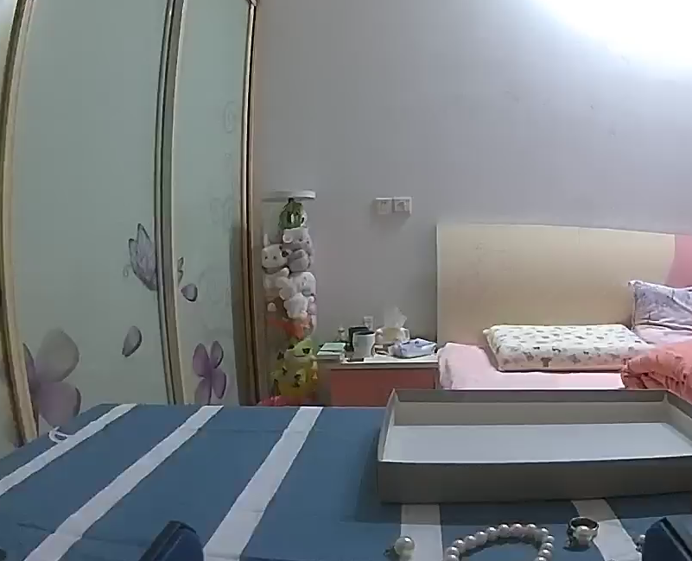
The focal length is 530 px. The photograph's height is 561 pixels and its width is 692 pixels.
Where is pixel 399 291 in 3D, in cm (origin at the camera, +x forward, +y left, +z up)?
(247.1, -24.8, -5.0)

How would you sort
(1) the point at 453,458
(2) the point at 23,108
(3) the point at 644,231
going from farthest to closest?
1. (3) the point at 644,231
2. (2) the point at 23,108
3. (1) the point at 453,458

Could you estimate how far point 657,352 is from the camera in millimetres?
1414

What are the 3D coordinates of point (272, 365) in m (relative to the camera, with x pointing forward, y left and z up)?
(2.403, 0.339, -0.380)

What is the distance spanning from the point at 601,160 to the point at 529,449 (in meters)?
2.278

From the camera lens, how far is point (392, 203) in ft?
8.092

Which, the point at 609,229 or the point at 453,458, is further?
the point at 609,229

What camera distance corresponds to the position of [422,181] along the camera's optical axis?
8.031 feet

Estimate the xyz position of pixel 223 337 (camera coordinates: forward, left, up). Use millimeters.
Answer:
(2184, 516, -223)

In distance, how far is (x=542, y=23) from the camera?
2.348m

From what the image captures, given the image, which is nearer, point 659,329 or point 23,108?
point 23,108

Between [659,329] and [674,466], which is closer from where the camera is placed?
[674,466]

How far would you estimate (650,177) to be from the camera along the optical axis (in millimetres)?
2303

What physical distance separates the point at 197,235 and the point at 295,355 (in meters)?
0.698

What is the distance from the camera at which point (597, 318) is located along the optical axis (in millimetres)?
2270

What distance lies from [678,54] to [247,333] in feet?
8.697

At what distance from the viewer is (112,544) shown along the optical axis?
1.044 ft

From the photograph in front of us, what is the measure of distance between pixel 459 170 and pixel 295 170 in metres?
0.765

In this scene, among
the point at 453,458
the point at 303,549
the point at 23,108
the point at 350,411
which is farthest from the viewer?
the point at 23,108

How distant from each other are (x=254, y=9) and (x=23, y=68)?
5.868ft

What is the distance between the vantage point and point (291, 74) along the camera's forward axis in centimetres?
250.6

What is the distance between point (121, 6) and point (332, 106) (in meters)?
1.309

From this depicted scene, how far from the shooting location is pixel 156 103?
5.330 feet
